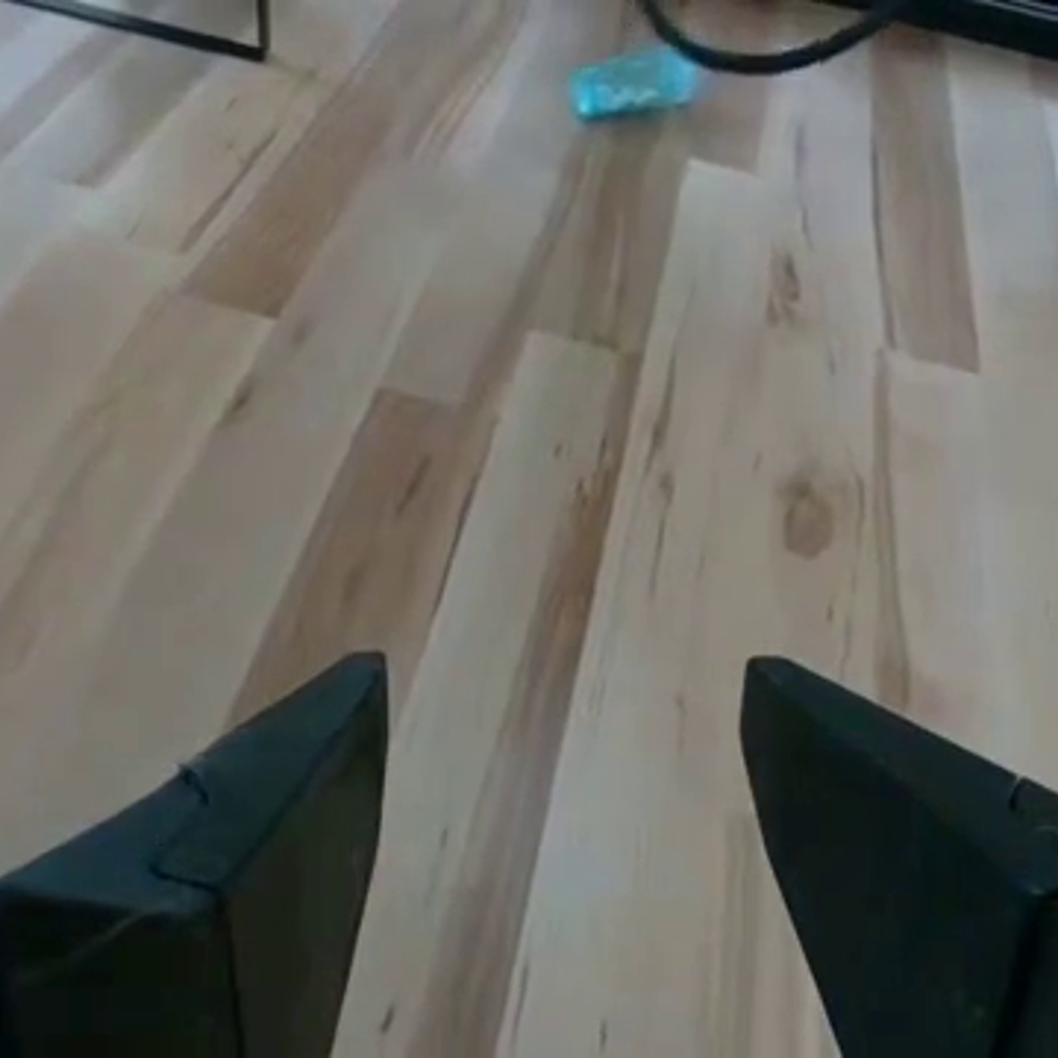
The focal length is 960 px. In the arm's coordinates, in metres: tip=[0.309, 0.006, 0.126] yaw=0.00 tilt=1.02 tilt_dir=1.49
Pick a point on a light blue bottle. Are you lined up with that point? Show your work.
Light blue bottle: at (645, 77)
Spot straight below the gripper: (466, 995)
Error right in the image: about 0.076 m
Error up in the image: about 0.401 m
Image right, in the arm's axes = (cos(yaw), sin(yaw)) = (cos(0.00), sin(0.00)) = (1.000, 0.000)
Image up, in the arm's axes = (-sin(yaw), cos(yaw)) = (0.000, 1.000)
Move = error right * image right + error up * image up = 0.076 * (1.000, 0.000) + 0.401 * (0.000, 1.000) = (0.076, 0.401) m
New position = tip + move = (0.309, 0.006) + (0.076, 0.401) = (0.385, 0.407) m
Distance to move = sqrt(0.076^2 + 0.401^2) = 0.408 m
Lined up (within 0.02 m)? 0.408 >= 0.02, so no
